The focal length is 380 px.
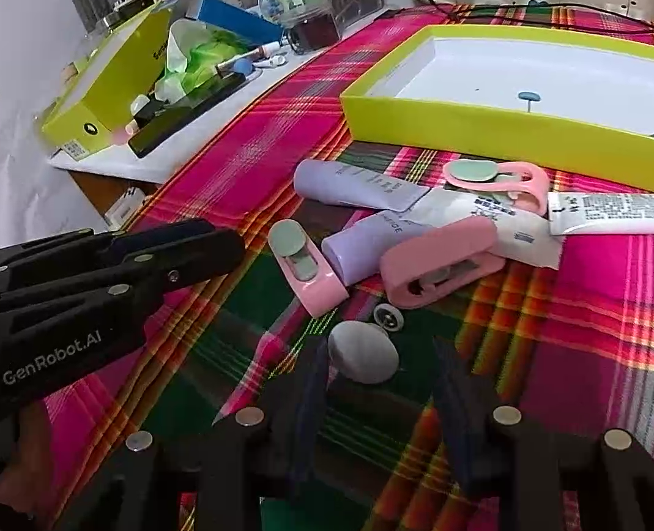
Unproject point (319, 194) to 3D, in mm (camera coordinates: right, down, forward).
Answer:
(-4, -38, 198)

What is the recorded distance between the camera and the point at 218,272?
0.155 metres

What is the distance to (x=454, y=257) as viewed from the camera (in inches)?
5.19

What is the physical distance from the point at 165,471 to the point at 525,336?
124 mm

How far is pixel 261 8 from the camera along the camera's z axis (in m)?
0.486

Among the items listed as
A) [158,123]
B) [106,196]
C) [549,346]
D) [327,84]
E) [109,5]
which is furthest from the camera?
[106,196]

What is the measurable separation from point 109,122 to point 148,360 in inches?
17.30

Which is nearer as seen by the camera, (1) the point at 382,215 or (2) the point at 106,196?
(1) the point at 382,215

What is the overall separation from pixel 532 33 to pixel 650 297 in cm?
24.3

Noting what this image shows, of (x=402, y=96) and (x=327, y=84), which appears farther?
(x=327, y=84)

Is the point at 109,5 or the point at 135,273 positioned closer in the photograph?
the point at 135,273

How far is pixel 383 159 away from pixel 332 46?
0.293 meters

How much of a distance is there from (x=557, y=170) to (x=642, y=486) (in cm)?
17.1

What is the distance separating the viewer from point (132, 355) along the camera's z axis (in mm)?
190

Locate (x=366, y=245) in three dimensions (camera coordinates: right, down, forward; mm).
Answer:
(16, -8, 154)

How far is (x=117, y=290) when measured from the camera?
0.101 m

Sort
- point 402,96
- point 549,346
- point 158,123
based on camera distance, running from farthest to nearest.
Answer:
point 158,123, point 402,96, point 549,346

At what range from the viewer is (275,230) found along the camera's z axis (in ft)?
0.582

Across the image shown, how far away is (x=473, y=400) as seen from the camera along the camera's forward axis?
82 mm

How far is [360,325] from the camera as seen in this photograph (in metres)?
0.128

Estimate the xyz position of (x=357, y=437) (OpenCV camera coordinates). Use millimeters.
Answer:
(9, 62, 124)

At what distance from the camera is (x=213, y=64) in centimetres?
45.8

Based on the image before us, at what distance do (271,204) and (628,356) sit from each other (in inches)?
8.13
